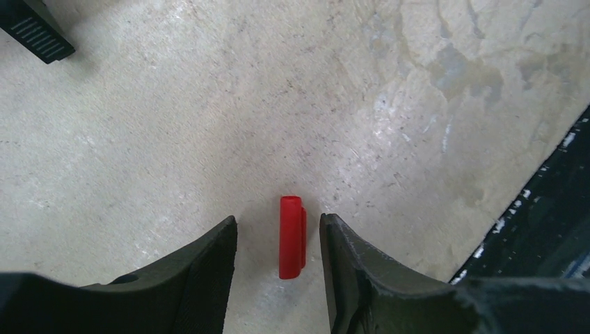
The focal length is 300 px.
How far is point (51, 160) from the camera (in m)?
0.139
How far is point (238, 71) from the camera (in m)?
0.150
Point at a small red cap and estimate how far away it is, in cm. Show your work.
Pixel: (293, 215)
Edges: (291, 278), (293, 196)
Size in pixels = √((293 - 291)² + (278 - 196)²) = 82 px
True size ≈ 4.2 cm
Distance from the camera = focal length × true size / size in pixels = 300 × 4.2 / 82 = 15.4 cm
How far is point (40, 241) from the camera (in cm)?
14.2
